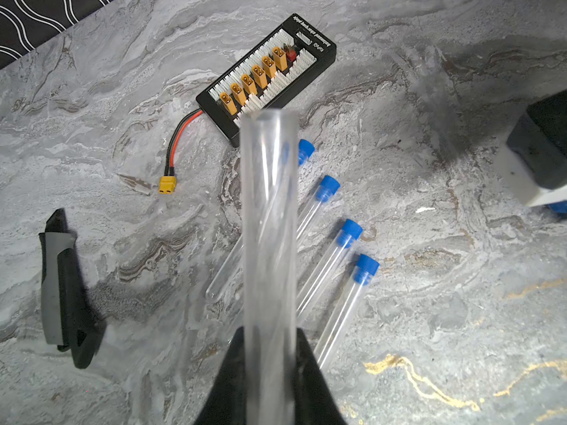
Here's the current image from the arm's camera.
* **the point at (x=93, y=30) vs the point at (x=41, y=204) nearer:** The point at (x=41, y=204).
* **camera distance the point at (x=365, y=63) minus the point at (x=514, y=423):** 9 centimetres.
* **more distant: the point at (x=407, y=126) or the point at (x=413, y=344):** The point at (x=407, y=126).
